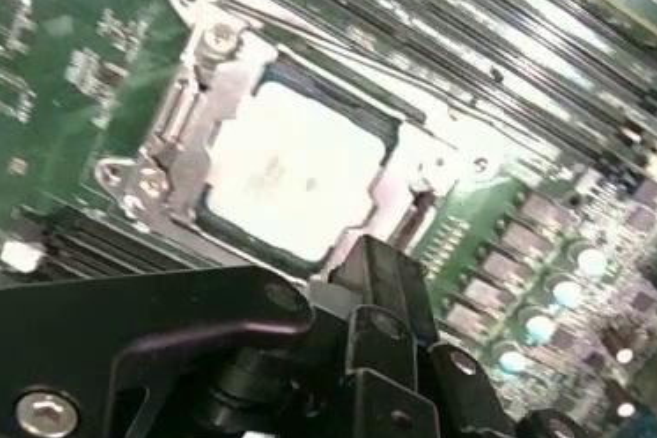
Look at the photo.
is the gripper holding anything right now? nothing that i can see
What does the item @ [295, 171] measure across, in centimetres? Round it. 5
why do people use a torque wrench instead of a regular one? it lets you tighten a bolt to a set amount so it isn't too loose or too tight.
From this vantage point, how far off is the item @ [295, 171], in centimetres? Round it. 20
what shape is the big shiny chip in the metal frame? it's roughly square, with small notches along its edges.
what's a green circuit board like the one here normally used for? it holds electronic parts and connects them so they can work together.
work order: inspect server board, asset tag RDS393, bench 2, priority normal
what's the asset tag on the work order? RDS393
